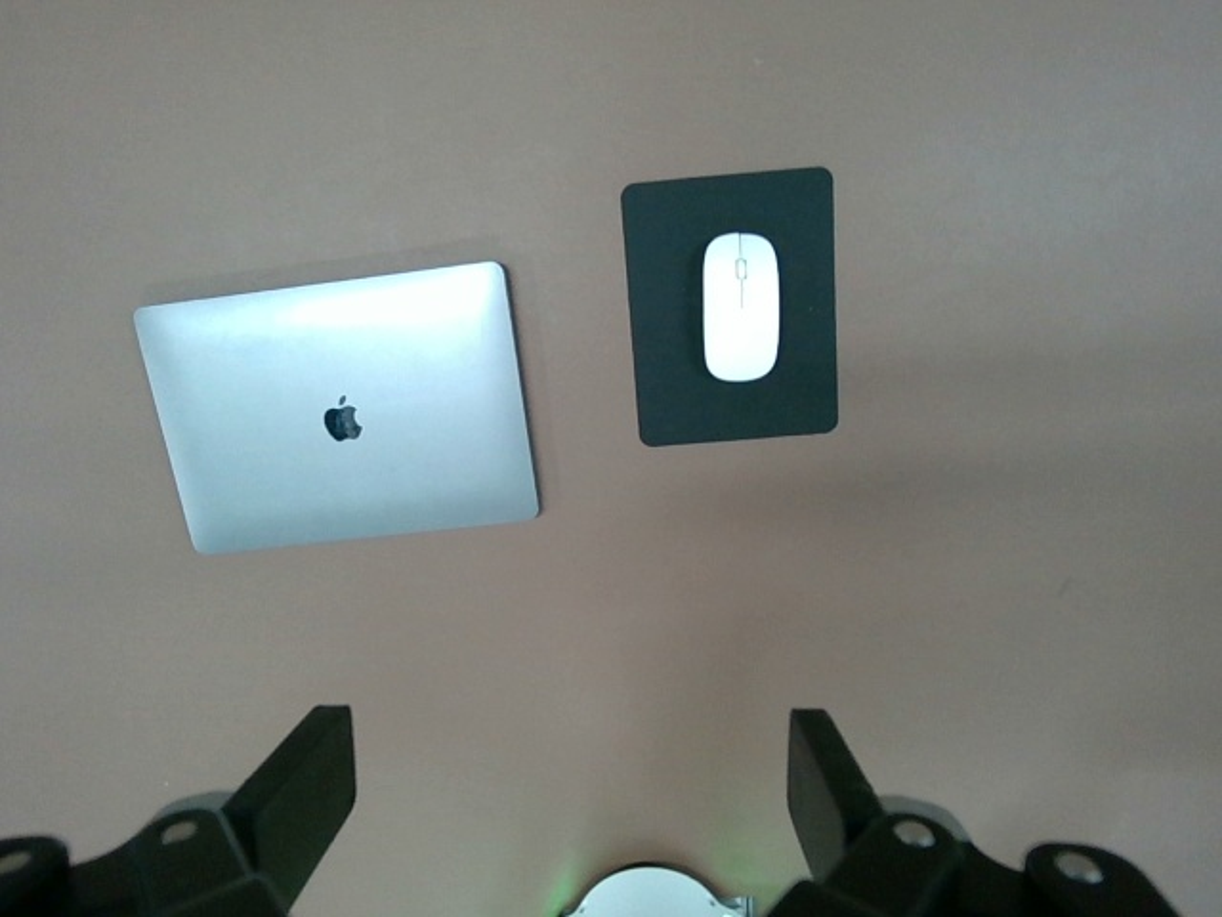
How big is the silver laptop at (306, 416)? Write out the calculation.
True size ≈ 30.4 cm
Edge pixels: (165, 435), (521, 389)
Size in the image = √((521 - 165)² + (435 - 389)²) = 359 px
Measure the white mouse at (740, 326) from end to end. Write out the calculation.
True size ≈ 11.2 cm
Edge pixels: (740, 234), (740, 381)
Size in the image = 381 - 234 = 147 px
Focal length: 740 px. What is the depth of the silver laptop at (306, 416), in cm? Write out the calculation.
Depth = focal length · true size / size in the image = 740 · 30.4 / 359 = 62.7 cm
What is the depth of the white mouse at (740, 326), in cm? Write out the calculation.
Depth = focal length · true size / size in the image = 740 · 11.2 / 147 = 56.4 cm
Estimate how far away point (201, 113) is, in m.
0.565
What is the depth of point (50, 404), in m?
0.617
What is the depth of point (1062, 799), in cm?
69.0
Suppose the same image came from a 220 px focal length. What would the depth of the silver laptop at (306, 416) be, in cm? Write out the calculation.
Depth = focal length · true size / size in the image = 220 · 30.4 / 359 = 18.6 cm
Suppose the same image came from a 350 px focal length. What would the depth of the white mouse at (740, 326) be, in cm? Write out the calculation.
Depth = focal length · true size / size in the image = 350 · 11.2 / 147 = 26.7 cm
